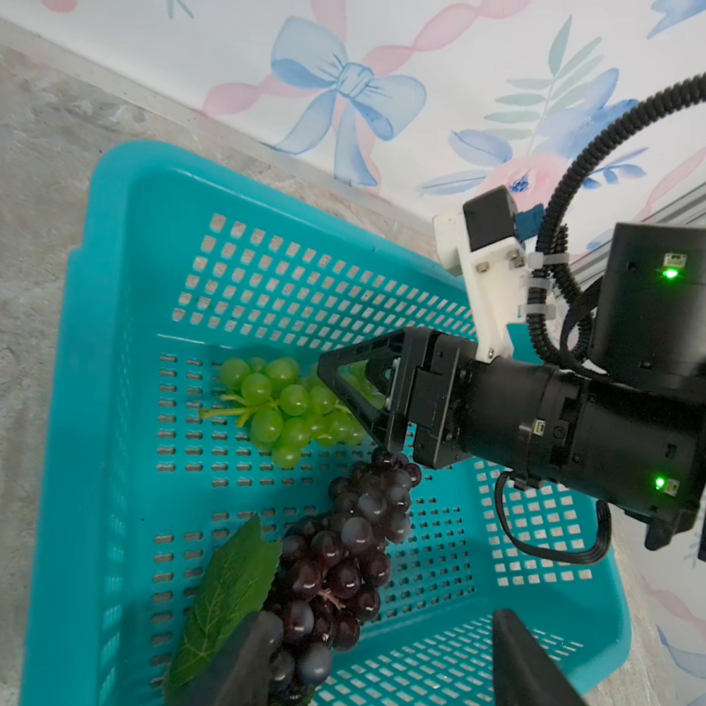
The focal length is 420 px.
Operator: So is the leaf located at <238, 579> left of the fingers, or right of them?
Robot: Left
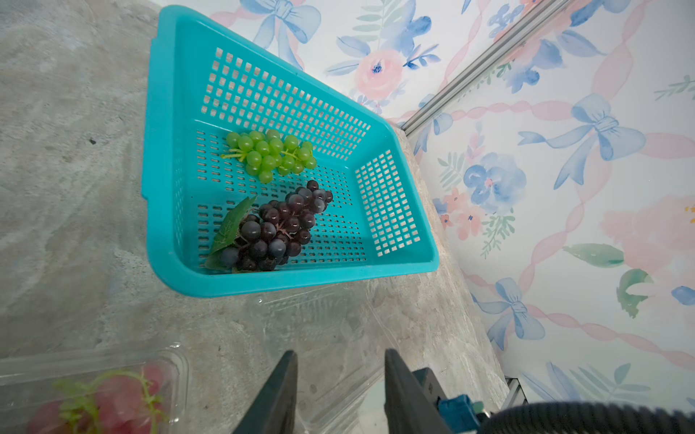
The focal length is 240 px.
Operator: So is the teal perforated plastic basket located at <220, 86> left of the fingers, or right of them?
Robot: Left
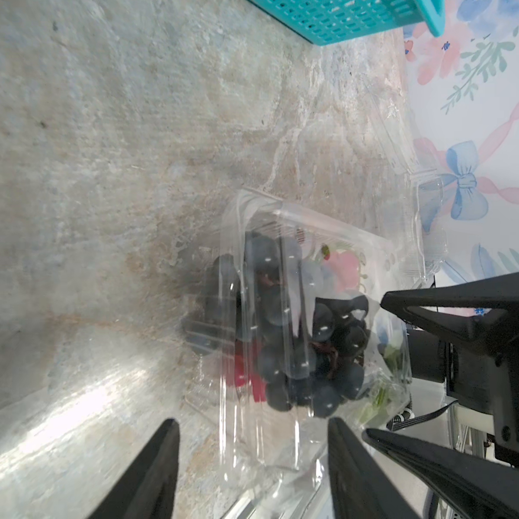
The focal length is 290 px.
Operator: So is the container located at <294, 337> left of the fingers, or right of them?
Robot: Right
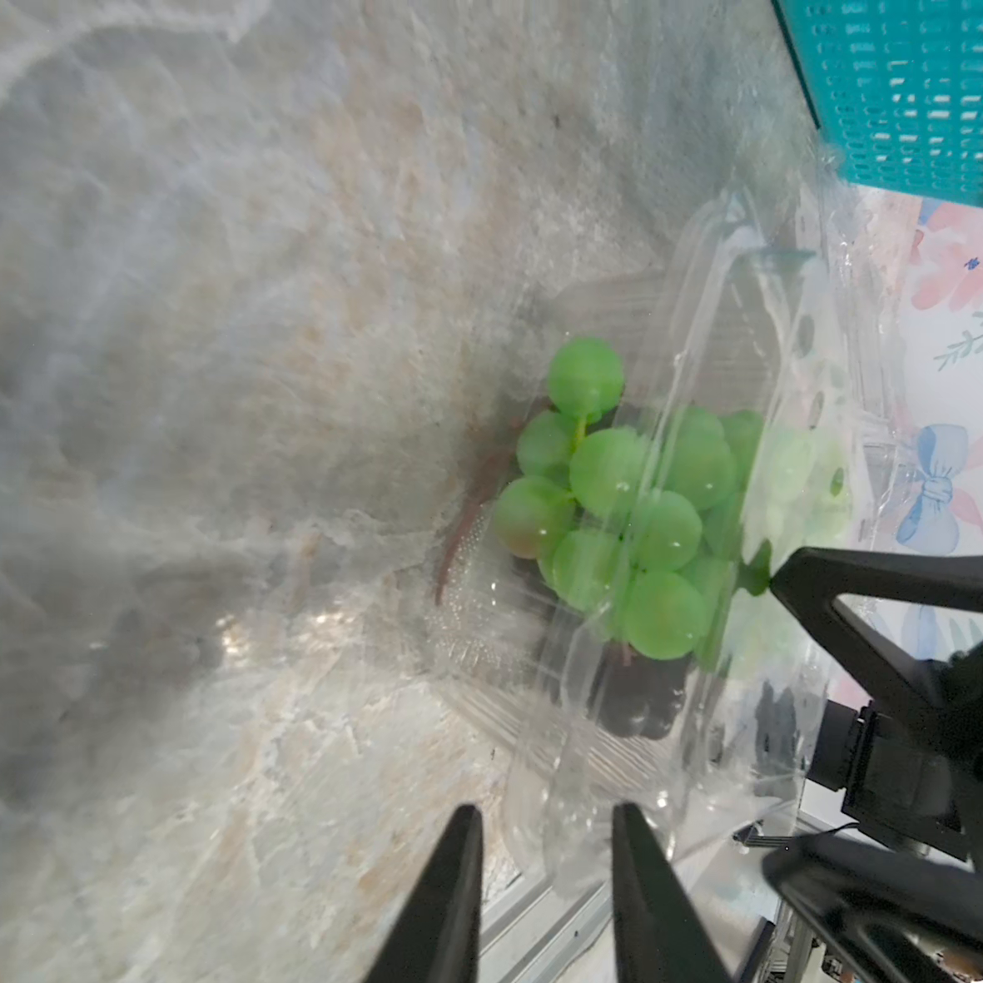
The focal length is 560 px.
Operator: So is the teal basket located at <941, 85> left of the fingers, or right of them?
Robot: Right
